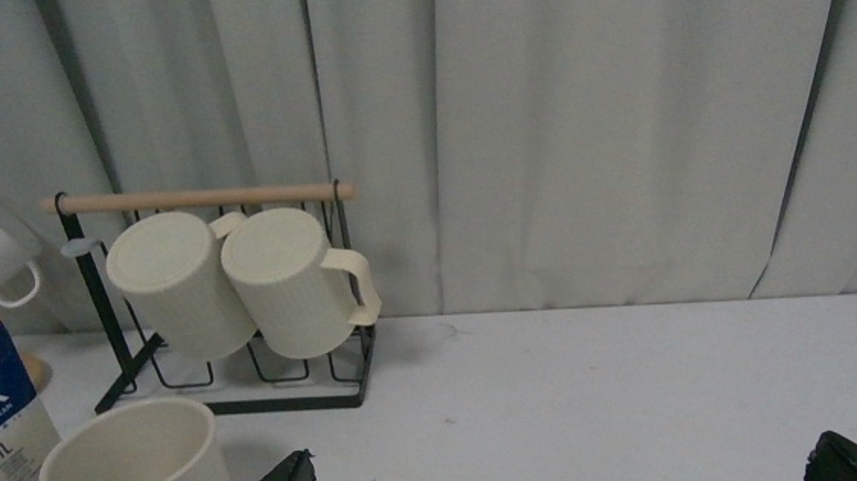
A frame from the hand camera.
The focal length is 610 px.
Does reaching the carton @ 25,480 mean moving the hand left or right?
Confirmed: left.
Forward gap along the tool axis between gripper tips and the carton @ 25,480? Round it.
About 17 centimeters, forward only.
